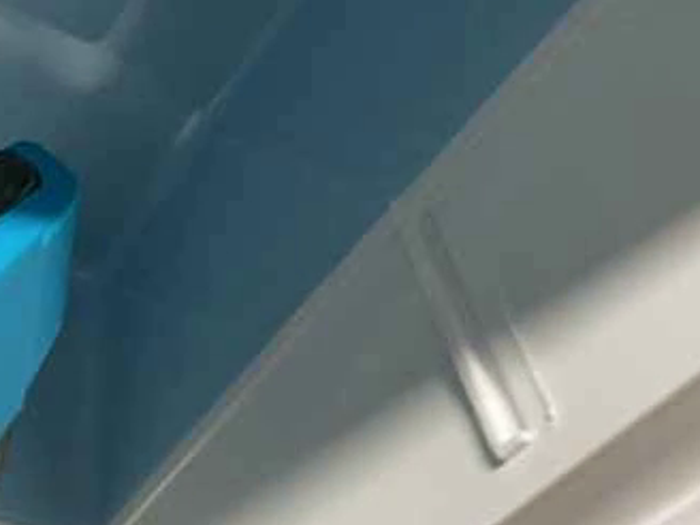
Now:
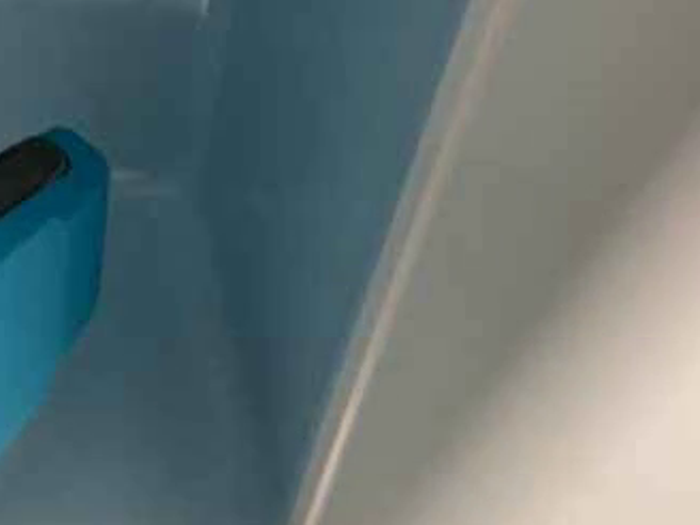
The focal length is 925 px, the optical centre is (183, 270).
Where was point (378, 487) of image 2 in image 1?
[170, 515]
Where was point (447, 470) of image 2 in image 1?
[210, 512]
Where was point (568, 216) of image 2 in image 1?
[294, 412]
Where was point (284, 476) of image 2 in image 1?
[108, 499]
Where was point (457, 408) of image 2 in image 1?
[224, 483]
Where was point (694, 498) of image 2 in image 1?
out of view
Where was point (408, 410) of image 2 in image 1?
[198, 478]
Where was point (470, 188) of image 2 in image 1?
[258, 379]
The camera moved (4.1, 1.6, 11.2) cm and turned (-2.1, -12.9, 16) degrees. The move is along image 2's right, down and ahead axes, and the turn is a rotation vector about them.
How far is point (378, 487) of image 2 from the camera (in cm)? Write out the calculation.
Same point in image 1: (170, 515)
Lens distortion: small
Without the rotation = (170, 515) rotated by (2.1, 12.9, -16) degrees = (443, 451)
Parallax in x = 443 - 378 = 65 px
Pixels from centre = 443 - 183 = 260 px
Depth = (focal length × move right - pixels from centre × move ahead) / parallax = (925 × 4.1 - 260 × 11.2) / 65 = (3792.5 - 2912) / 65 = 880.5 / 65 = 13.5 cm
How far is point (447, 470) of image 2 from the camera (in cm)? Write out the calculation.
Same point in image 1: (210, 512)
Lens distortion: small
Without the rotation = (210, 512) rotated by (2.1, 12.9, -16) degrees = (484, 439)
Parallax in x = 484 - 447 = 37 px
Pixels from centre = 484 - 183 = 301 px
Depth = (focal length × move right - pixels from centre × move ahead) / parallax = (925 × 4.1 - 301 × 11.2) / 37 = (3792.5 - 3371.2) / 37 = 421.3 / 37 = 11.4 cm
